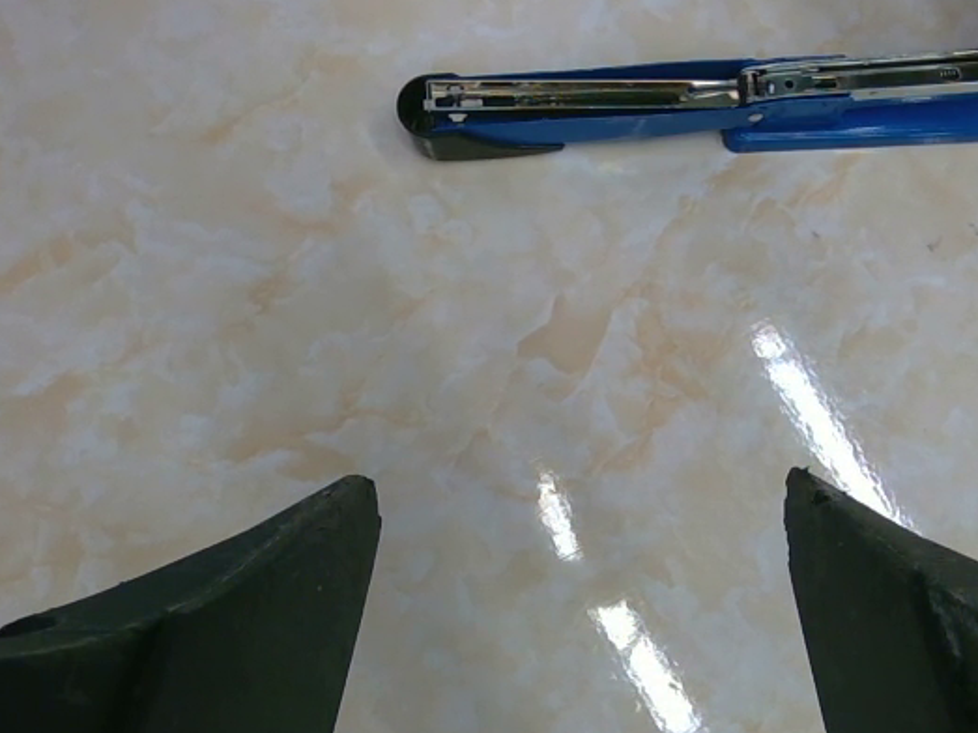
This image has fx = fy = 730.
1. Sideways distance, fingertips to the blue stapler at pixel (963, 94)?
163 millimetres to the right
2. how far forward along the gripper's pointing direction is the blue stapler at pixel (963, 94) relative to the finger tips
217 millimetres
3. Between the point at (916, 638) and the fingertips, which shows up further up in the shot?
the fingertips
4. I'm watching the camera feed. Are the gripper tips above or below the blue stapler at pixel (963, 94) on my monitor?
below
